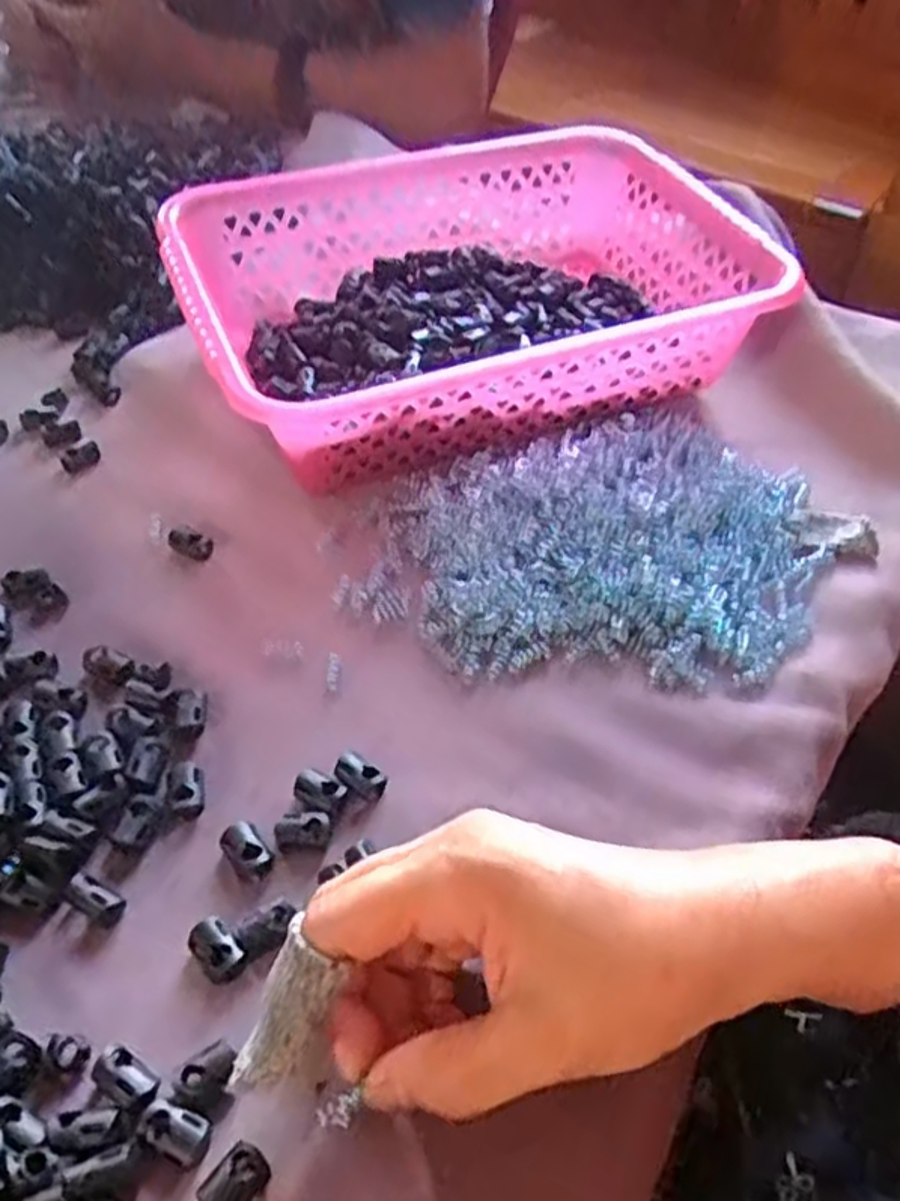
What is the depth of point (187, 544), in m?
0.43
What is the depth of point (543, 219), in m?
0.48
